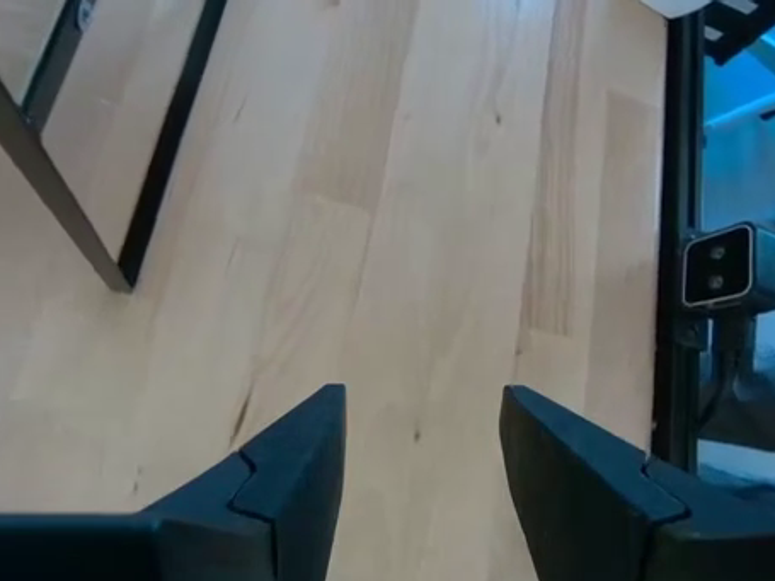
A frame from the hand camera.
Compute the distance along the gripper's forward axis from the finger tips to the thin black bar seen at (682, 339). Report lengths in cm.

~21.1 centimetres

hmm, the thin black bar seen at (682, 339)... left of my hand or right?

right

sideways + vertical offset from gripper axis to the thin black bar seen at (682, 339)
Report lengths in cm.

right by 17.8 centimetres; down by 7.4 centimetres

